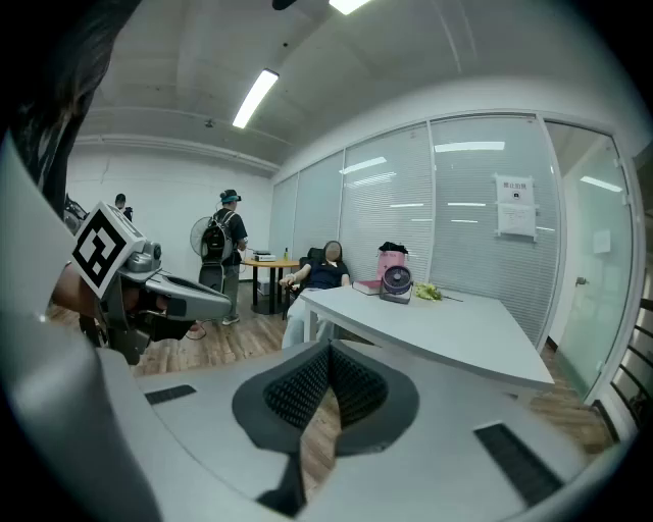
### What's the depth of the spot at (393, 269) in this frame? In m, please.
0.81 m

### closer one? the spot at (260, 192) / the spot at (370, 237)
the spot at (370, 237)

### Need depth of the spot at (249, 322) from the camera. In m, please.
1.82 m

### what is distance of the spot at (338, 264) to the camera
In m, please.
1.68 m

